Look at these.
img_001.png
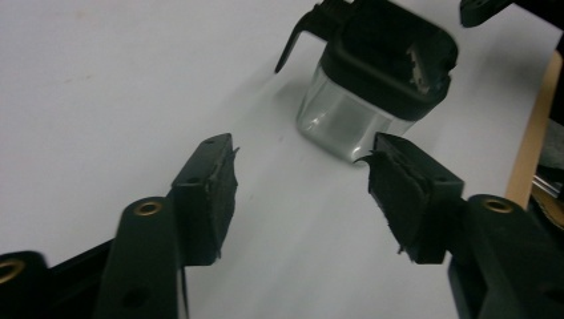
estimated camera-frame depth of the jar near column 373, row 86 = 160 millimeters.
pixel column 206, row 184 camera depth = 76 millimeters.
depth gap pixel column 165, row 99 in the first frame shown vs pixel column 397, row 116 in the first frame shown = 59 millimeters.
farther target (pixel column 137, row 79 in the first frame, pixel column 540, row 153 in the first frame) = Pixel column 540, row 153 in the first frame.
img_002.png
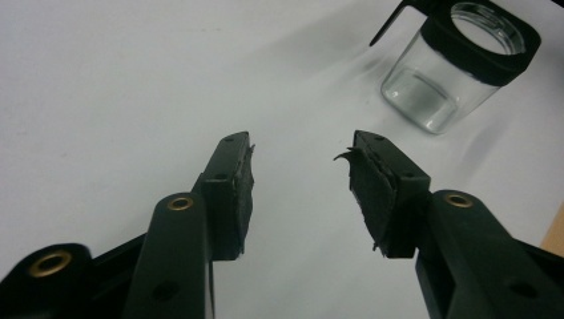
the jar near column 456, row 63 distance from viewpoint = 202 millimeters.
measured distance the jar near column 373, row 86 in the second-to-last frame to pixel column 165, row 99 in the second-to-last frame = 154 millimeters.
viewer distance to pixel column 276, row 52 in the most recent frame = 271 millimeters.
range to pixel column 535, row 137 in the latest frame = 284 millimeters.
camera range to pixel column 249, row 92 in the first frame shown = 243 millimeters.
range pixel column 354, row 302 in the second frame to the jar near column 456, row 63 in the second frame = 177 millimeters.
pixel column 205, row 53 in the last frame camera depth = 254 millimeters.
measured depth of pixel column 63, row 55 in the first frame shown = 223 millimeters.
